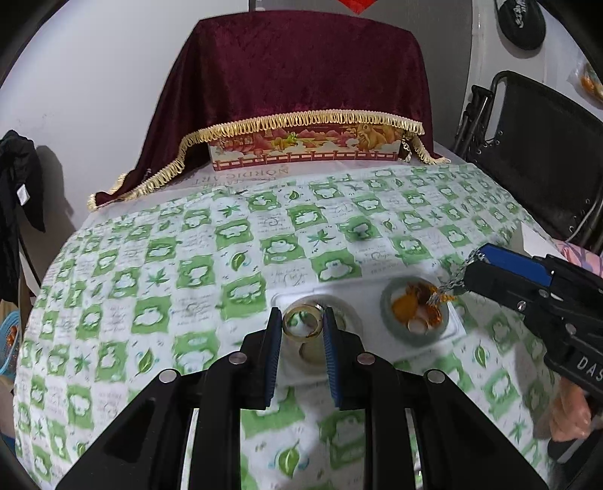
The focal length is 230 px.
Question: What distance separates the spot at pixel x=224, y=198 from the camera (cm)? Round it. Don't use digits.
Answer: thirty-one centimetres

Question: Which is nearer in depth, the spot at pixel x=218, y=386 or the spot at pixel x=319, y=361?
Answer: the spot at pixel x=218, y=386

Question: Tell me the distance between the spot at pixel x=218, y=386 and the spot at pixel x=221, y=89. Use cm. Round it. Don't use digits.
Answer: forty-one centimetres

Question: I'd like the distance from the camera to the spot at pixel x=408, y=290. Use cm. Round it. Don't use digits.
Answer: twenty centimetres

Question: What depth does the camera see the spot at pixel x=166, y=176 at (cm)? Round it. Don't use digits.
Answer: thirty-six centimetres

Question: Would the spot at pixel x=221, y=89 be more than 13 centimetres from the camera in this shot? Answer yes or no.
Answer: yes

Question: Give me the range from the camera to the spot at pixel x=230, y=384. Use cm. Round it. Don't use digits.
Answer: seven centimetres

